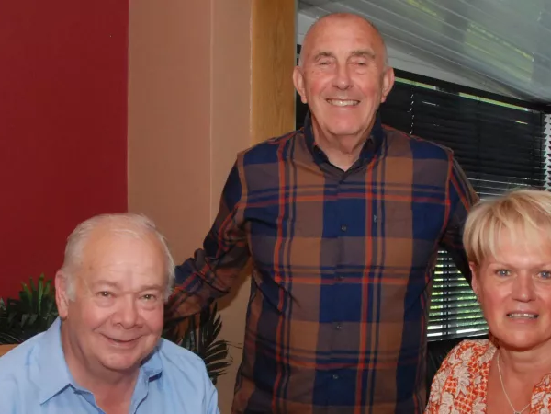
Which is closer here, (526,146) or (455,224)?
(455,224)

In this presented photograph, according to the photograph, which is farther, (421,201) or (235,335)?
(235,335)

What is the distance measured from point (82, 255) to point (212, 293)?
0.76 m

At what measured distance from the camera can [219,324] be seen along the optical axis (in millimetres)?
3117

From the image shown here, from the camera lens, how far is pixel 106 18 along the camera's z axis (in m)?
3.50

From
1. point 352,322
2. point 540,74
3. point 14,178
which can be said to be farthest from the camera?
point 540,74

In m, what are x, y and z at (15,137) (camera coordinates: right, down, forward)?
(-1.06, -0.28, 3.09)

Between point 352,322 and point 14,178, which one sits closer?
point 352,322

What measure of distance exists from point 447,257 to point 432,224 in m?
4.06

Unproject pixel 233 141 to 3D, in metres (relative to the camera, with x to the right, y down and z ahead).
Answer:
(-0.18, -0.29, 3.29)

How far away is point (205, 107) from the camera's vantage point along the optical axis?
10.6ft

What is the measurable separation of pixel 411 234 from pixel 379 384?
42cm

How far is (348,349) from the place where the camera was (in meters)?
2.06

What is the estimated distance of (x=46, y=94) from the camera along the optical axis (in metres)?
3.22

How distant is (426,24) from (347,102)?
9.44 ft

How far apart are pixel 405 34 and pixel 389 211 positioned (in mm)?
3147

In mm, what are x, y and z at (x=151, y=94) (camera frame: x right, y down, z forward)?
(-572, -521, 3494)

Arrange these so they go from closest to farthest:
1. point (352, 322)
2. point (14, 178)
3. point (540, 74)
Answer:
point (352, 322)
point (14, 178)
point (540, 74)

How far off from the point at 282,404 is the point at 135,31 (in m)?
2.14

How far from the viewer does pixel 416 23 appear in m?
4.69

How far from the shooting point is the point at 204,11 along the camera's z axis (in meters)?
3.24

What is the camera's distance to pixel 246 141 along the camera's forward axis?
130 inches

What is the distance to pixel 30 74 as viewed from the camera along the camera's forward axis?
316 centimetres
